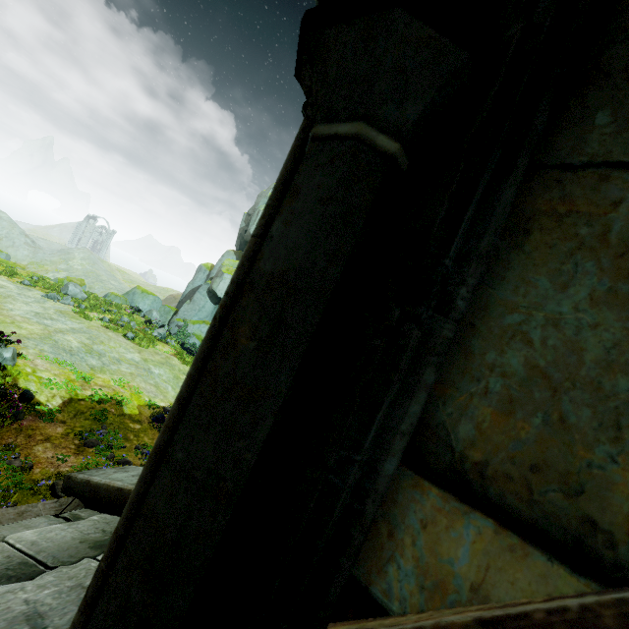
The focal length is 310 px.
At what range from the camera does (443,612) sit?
1.87ft

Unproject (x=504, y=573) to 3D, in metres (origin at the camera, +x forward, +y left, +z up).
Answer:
(0.50, -0.30, -0.41)

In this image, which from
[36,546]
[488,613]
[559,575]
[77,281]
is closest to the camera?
[559,575]

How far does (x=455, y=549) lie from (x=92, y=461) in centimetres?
1314

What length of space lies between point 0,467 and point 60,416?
313 cm

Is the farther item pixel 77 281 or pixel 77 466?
pixel 77 281

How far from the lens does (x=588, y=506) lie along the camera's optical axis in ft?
1.54

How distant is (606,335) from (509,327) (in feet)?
0.44

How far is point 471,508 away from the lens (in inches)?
21.5

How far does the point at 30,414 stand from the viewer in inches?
422

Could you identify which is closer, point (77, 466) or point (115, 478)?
point (115, 478)

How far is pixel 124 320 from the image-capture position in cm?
2334

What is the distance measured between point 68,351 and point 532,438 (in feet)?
62.9

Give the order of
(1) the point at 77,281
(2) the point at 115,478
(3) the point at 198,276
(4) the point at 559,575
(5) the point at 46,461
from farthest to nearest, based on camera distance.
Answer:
(3) the point at 198,276 → (1) the point at 77,281 → (5) the point at 46,461 → (2) the point at 115,478 → (4) the point at 559,575

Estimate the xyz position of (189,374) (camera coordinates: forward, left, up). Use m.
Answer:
(0.72, 0.29, -0.14)

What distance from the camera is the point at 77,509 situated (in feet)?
8.20

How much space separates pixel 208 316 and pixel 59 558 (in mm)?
30444

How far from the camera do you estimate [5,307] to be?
16.5 metres

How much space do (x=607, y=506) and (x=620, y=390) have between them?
171 millimetres

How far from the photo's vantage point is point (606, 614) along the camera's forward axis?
44 centimetres

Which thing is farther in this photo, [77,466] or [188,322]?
[188,322]

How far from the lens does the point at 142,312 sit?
30.1m

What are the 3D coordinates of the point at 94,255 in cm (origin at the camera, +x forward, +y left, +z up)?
(6719, 4693, 1270)
